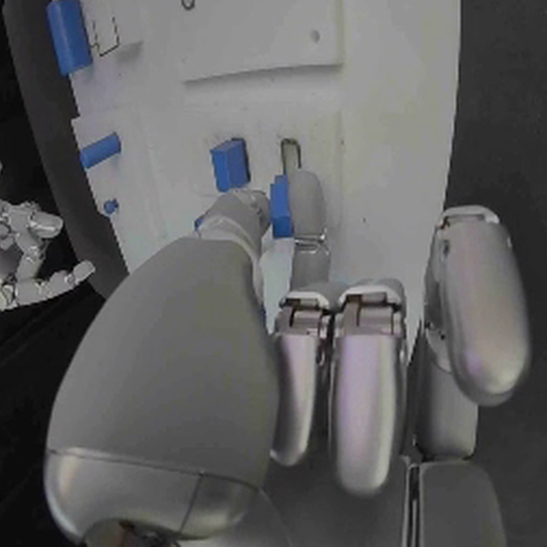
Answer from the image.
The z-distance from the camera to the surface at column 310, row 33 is 4.4 in.
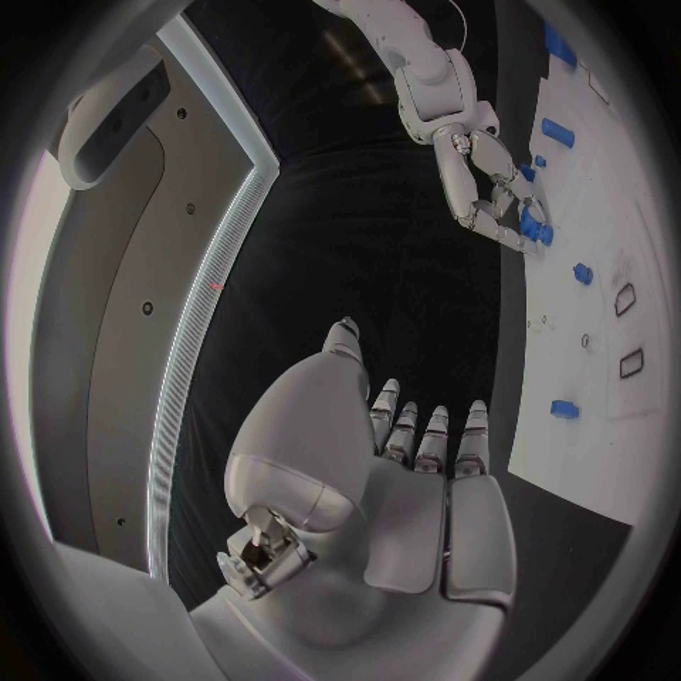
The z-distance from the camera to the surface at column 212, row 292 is 45.8 in.
